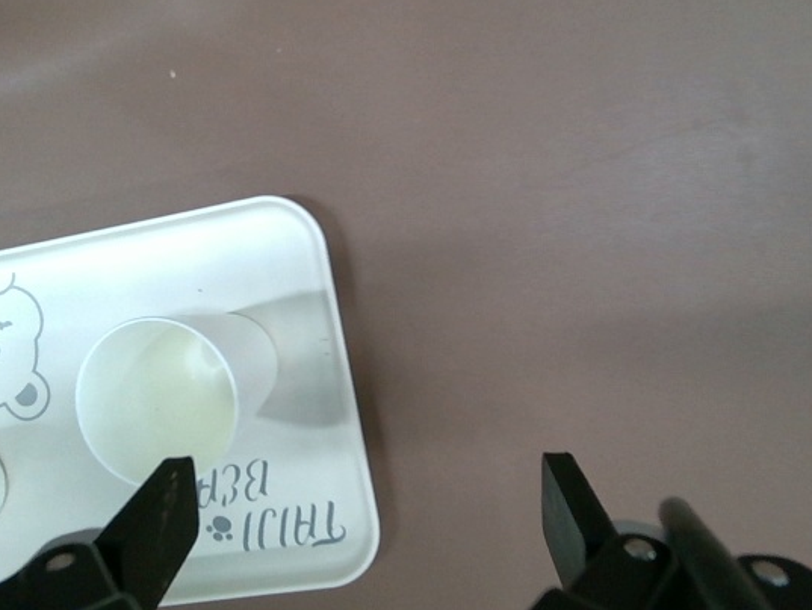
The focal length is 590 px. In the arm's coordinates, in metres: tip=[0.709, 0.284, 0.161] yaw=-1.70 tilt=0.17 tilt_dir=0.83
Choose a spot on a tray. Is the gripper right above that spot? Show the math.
Tray: at (12, 320)
Where the gripper would land: (427, 353)
Gap right in the image ≈ -0.253 m
Gap up in the image ≈ 0.017 m
Image right, in the arm's axes = (cos(yaw), sin(yaw)) = (cos(-1.70), sin(-1.70)) = (-0.129, -0.992)
Image up, in the arm's axes = (-sin(yaw), cos(yaw)) = (0.992, -0.129)
Move = gap right · image right + gap up · image up = -0.253 · (-0.129, -0.992) + 0.017 · (0.992, -0.129) = (0.050, 0.249) m
Goal = tip + move = (0.709, 0.284) + (0.050, 0.249) = (0.759, 0.533) m
Length of the move = √(0.050² + 0.249²) = 0.254 m
Lined up (within 0.02 m)? 0.254 ≥ 0.02, so no
